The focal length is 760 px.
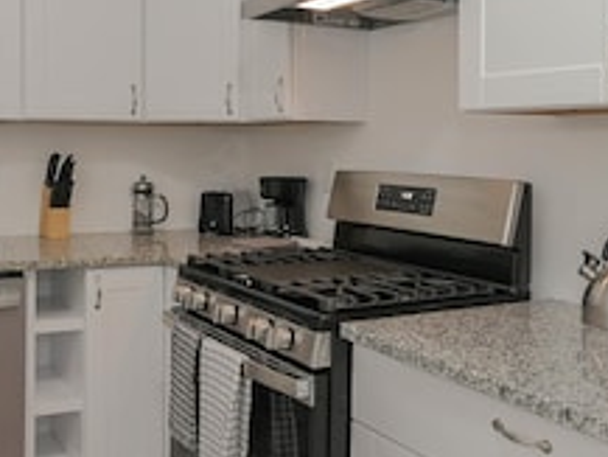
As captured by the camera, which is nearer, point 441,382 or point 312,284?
point 441,382

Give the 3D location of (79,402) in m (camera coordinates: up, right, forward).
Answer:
(-0.61, -0.81, 2.68)

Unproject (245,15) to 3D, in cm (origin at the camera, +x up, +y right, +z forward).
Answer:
(73, -21, 254)

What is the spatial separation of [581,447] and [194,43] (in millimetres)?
2150

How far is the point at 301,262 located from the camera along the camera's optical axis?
2.52m

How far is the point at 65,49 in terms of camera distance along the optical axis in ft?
9.22

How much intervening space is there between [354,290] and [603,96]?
0.77 metres

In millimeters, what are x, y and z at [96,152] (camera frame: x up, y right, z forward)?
(335, -921, 3228)

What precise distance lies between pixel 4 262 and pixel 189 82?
1.02 meters

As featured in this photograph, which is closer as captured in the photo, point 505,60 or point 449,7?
point 505,60

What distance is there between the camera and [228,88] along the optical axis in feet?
9.63

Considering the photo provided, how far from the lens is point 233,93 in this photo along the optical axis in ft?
9.62

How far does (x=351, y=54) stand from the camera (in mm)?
2809

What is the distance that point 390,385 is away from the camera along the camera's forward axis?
5.65ft

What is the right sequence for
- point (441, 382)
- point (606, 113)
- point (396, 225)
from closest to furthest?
1. point (441, 382)
2. point (606, 113)
3. point (396, 225)

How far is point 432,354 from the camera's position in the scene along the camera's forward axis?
5.13ft

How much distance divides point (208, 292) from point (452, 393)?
3.01 ft

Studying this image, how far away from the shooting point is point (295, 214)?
126 inches

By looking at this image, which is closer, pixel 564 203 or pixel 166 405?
pixel 564 203

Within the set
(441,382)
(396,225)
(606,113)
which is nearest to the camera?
(441,382)

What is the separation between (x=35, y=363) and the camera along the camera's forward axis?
107 inches

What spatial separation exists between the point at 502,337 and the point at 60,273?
5.80 feet

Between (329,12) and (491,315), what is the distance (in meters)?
1.13
